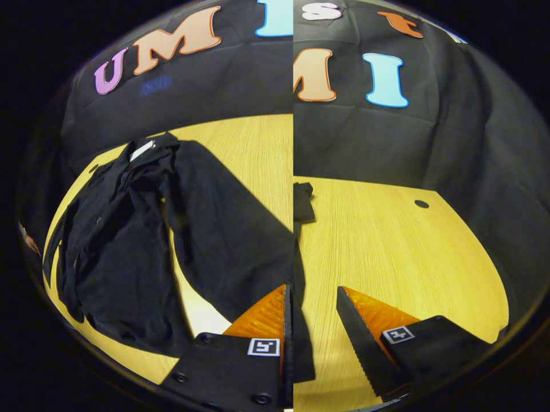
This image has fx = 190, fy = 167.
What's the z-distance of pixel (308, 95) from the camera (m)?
0.618 meters.
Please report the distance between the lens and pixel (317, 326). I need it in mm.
200 millimeters.
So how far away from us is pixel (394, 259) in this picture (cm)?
29.3 centimeters.
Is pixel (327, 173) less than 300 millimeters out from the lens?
No.
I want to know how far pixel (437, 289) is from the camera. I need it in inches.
7.9 inches.
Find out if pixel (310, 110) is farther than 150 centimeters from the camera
No.
